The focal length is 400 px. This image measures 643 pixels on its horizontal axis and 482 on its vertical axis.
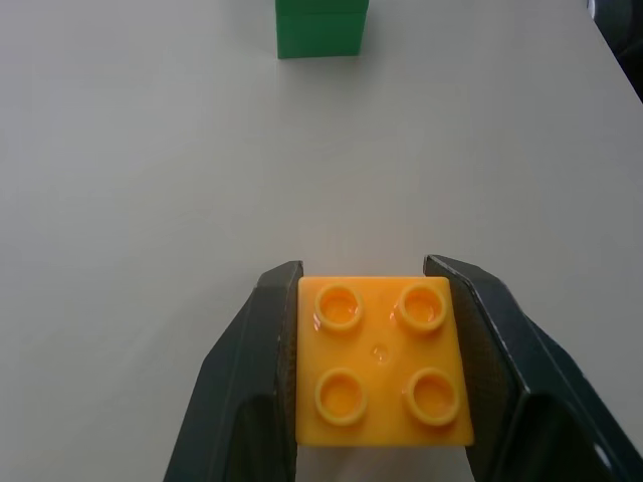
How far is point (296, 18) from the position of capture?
13.5 cm

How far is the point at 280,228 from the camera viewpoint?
12.0cm

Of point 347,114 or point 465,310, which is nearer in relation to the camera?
point 465,310

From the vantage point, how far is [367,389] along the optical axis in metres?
0.073

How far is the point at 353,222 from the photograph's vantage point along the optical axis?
12.0cm

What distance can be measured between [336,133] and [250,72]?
0.040m

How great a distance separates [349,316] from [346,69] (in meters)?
0.102

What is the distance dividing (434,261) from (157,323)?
75 mm

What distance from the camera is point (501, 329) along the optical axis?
65 mm

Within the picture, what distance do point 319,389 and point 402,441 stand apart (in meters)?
0.017

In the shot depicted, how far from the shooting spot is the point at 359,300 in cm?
7.8

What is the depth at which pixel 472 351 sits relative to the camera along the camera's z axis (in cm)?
7.1

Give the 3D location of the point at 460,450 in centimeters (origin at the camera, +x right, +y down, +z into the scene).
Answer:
(3.0, 4.4, 8.3)

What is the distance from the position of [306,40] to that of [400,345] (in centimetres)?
11.5

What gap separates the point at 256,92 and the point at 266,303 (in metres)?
0.095

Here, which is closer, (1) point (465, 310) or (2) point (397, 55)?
(1) point (465, 310)

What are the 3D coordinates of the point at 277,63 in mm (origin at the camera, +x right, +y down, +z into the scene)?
(-16, -66, 145)

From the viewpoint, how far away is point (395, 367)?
0.246 ft

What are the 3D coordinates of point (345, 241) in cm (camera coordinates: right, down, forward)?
(0.7, 0.0, 11.8)

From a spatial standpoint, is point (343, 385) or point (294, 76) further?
point (294, 76)

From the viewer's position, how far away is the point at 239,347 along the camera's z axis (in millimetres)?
64
